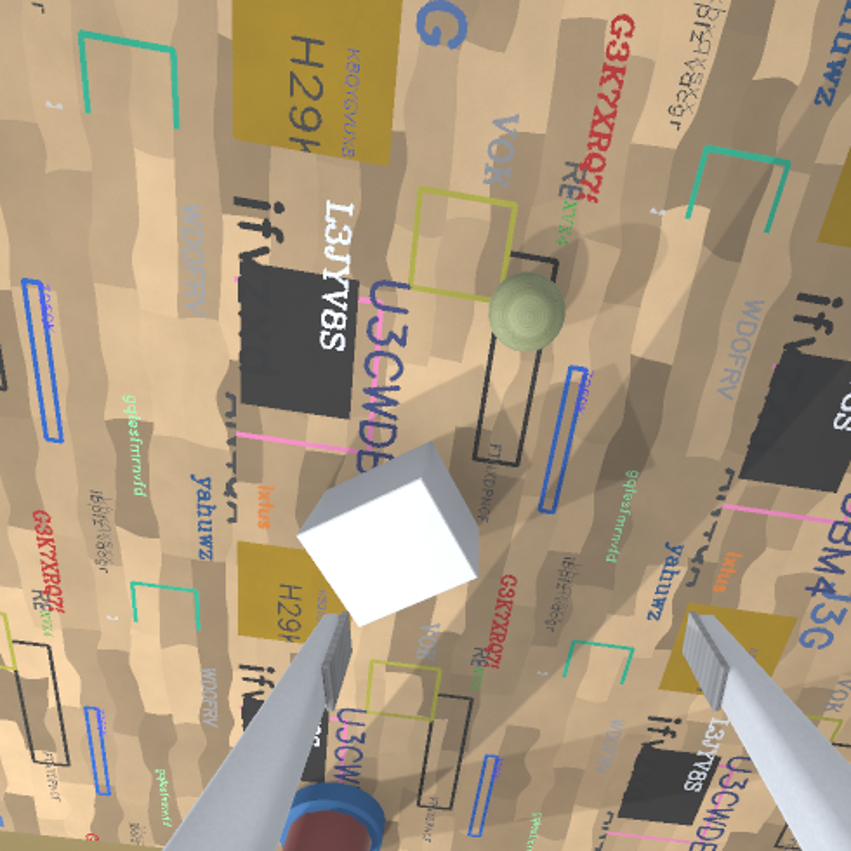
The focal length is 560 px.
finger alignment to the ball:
17 mm right and 51 mm up.
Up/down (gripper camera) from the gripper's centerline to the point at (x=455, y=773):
Down.
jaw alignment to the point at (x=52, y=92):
230 mm left and 156 mm up.
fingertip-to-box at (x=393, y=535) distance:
198 mm.
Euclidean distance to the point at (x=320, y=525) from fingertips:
212 mm.
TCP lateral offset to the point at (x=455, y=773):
27 mm left.
